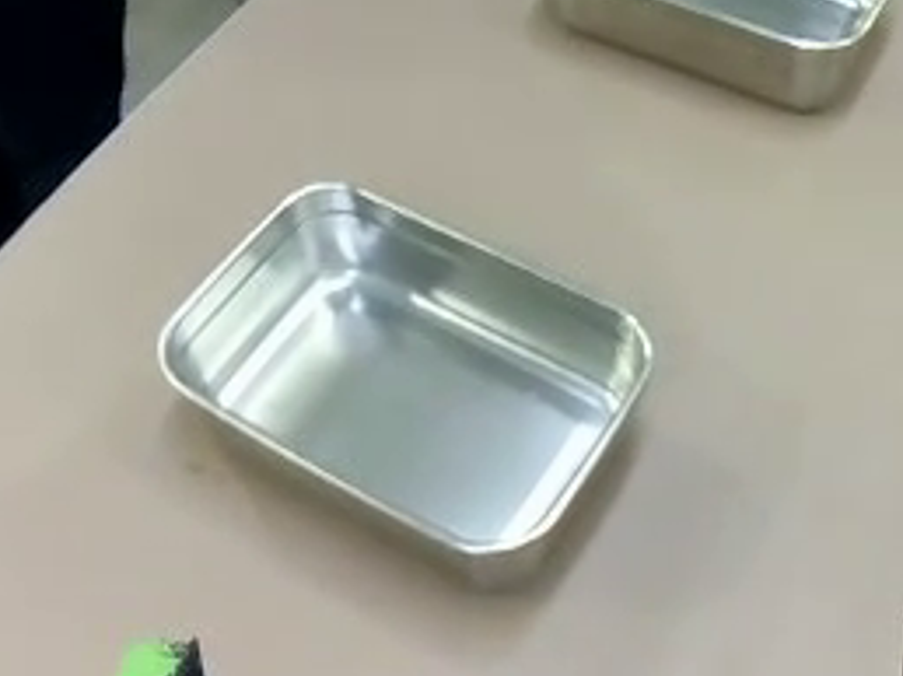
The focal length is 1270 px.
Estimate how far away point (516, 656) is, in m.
0.479
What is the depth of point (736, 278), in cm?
59.4
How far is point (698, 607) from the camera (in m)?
0.491
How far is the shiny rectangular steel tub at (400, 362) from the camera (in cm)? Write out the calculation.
True size ≈ 17.9 cm
Opposite edges: (236, 254), (588, 470)
Apparent size = √((588 − 236)² + (470 − 254)²) = 413 px
Depth = focal length × true size ÷ apparent size = 1270 × 17.9 ÷ 413 = 55.0 cm
